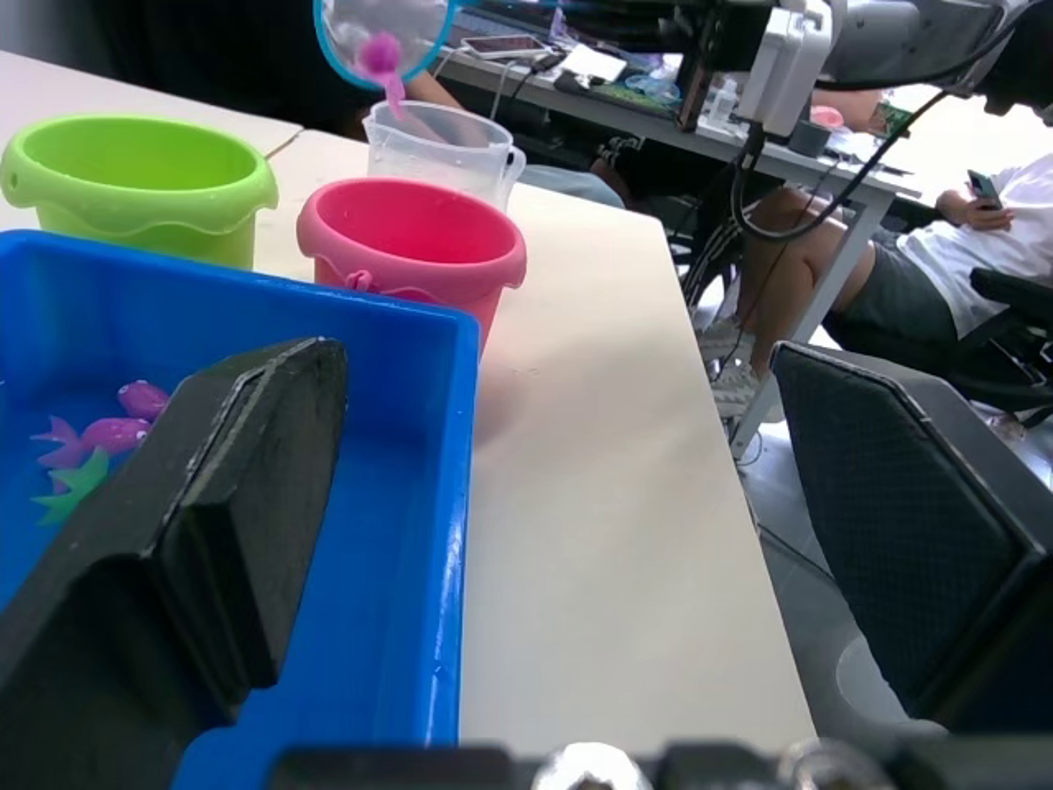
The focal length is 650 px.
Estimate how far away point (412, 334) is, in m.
0.291
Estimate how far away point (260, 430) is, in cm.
6.5
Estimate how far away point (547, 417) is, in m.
0.375
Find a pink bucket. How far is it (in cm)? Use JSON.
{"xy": [392, 237], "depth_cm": 37.7}
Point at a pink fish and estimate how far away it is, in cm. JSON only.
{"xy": [143, 402], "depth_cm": 27.7}
